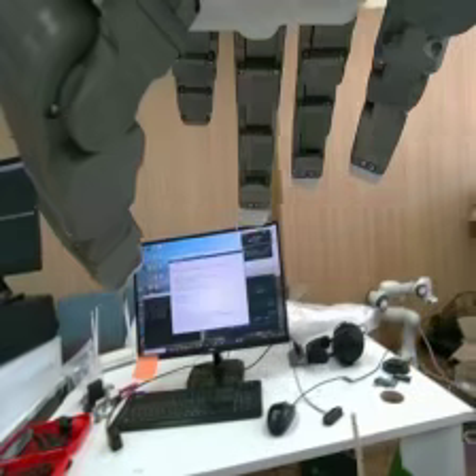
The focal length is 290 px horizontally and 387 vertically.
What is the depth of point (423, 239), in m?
2.824
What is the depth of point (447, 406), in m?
0.742
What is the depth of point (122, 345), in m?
2.330
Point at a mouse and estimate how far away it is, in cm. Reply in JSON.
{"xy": [281, 415], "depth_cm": 75.0}
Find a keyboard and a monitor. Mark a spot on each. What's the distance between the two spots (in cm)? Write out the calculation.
Keyboard: at (154, 411), depth ≈ 88.0 cm
Monitor: at (215, 294), depth ≈ 105.2 cm
Offset in the image plane ≈ 29.9 cm
Depth offset = 105.2 - 88.0 = 17.2 cm
Straight-line distance = √(offset in the image plane² + depth offset²) = √(29.9² + 17.2²) = 34.5 cm
